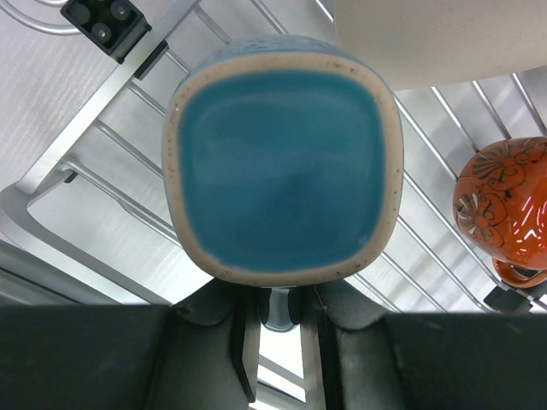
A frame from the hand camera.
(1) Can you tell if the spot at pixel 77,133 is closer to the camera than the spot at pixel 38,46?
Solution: Yes
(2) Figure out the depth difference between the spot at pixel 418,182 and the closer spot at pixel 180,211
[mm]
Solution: By about 189 millimetres.
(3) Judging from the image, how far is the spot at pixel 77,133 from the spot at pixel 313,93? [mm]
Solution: Around 106 millimetres.
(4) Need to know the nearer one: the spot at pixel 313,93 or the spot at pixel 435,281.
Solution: It's the spot at pixel 313,93.
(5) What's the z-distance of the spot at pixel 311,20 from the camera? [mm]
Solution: Maybe 208 millimetres.
